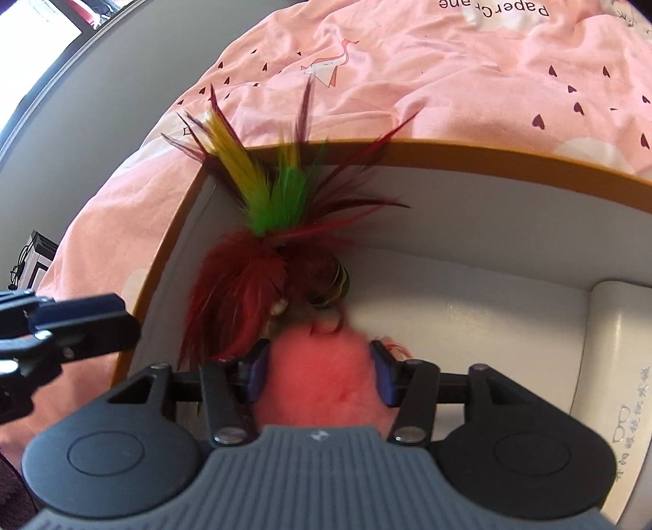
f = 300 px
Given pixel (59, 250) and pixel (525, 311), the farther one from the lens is pixel (59, 250).
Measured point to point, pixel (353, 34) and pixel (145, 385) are 0.491 m apart.
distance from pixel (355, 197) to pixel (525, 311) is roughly 0.130 m
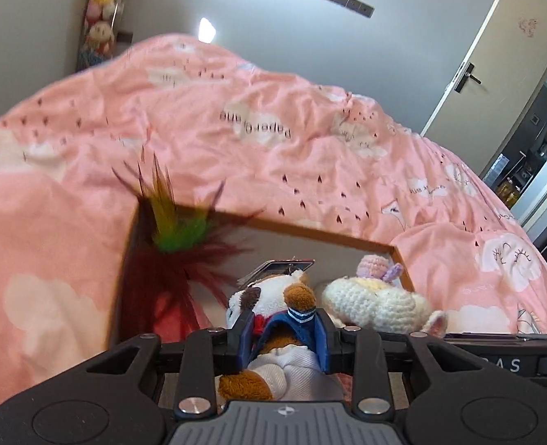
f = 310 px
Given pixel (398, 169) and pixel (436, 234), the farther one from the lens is pixel (398, 169).
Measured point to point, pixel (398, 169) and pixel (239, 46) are 1.617 m apart.
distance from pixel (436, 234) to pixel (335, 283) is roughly 0.471 m
